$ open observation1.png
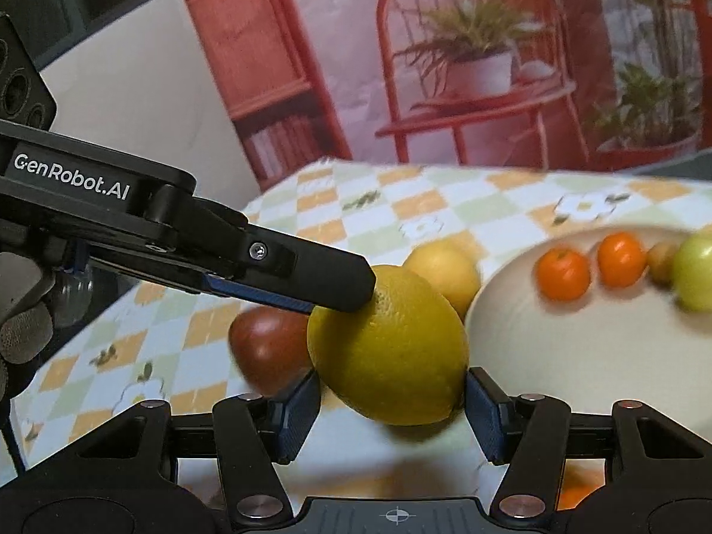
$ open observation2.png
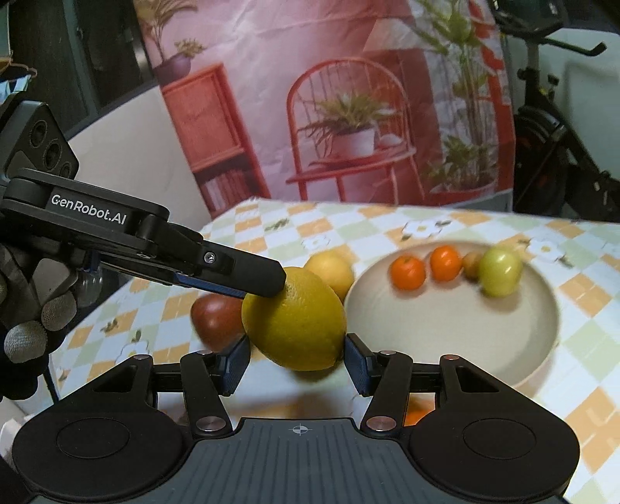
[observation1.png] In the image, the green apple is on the right.
